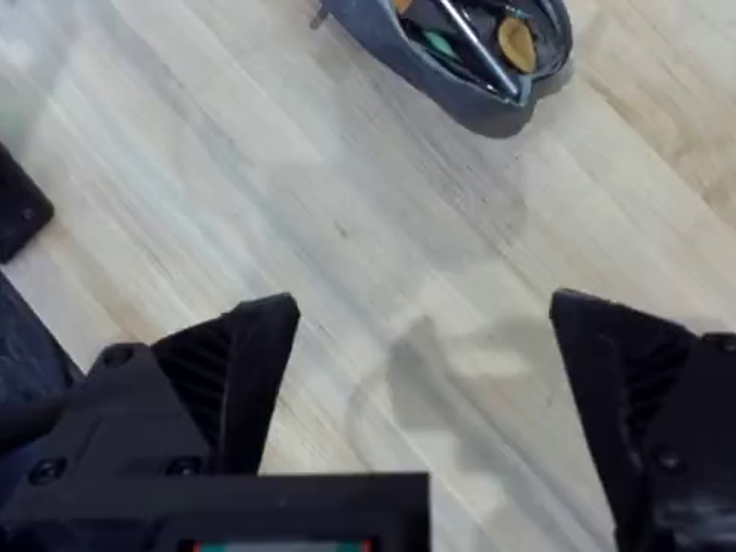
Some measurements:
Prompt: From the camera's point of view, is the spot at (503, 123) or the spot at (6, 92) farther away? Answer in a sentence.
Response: The spot at (6, 92) sits farther back.

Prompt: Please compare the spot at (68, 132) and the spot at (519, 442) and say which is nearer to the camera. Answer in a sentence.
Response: Pretty sure it's the spot at (519, 442).

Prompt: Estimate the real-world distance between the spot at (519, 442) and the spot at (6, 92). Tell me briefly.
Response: Just about 512 mm.

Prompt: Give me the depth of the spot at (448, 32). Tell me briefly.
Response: About 390 mm from the camera.

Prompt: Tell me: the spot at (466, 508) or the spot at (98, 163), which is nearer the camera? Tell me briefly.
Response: Looks like the spot at (466, 508).

